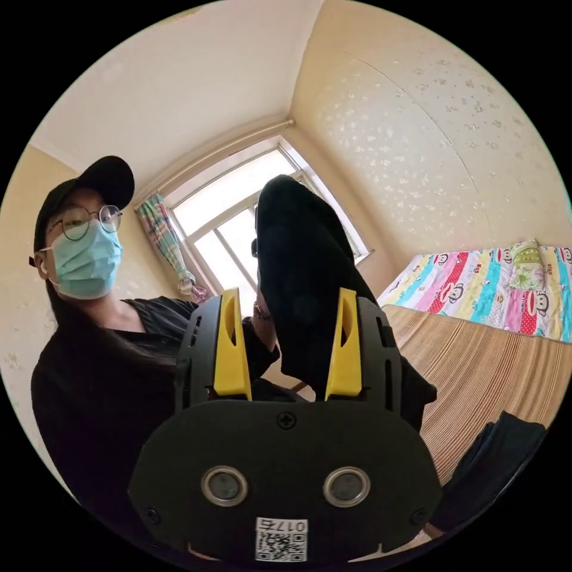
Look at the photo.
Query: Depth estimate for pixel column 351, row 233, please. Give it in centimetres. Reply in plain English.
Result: Along the camera's viewing axis, pixel column 351, row 233 is 208 cm out.
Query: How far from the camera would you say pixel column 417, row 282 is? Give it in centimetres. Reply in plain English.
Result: Along the camera's viewing axis, pixel column 417, row 282 is 132 cm out.
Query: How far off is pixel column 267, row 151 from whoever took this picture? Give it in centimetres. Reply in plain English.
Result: From the look of it, pixel column 267, row 151 is 195 cm from the camera.
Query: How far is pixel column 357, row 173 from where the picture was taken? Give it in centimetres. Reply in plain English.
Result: From where the picture was taken, pixel column 357, row 173 is about 167 cm away.
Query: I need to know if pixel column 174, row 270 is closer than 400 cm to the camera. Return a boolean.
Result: true
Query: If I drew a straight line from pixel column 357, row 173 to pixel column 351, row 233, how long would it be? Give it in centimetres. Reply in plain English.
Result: Going straight from pixel column 357, row 173 to pixel column 351, row 233 covers 82 cm.
